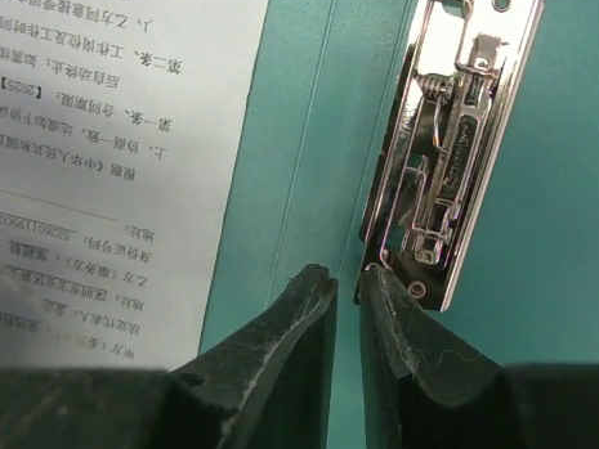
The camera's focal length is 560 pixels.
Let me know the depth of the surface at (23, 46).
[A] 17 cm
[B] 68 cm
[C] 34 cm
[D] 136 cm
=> [A]
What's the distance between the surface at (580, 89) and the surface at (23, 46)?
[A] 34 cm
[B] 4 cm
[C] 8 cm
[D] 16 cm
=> [D]
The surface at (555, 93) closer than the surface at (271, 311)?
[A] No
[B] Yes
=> [A]
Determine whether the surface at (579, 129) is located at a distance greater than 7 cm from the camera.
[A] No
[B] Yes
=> [B]
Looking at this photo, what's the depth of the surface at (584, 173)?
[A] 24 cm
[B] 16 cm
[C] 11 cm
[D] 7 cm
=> [B]
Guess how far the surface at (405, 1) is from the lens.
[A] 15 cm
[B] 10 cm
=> [A]
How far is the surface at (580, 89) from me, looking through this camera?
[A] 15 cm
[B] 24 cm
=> [A]
